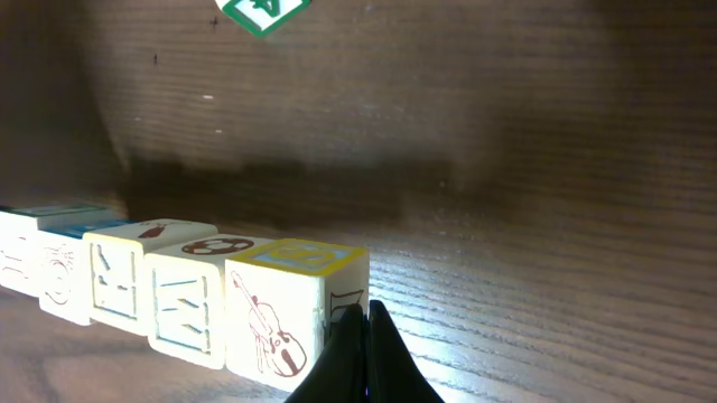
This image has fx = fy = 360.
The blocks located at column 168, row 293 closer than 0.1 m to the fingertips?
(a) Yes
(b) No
a

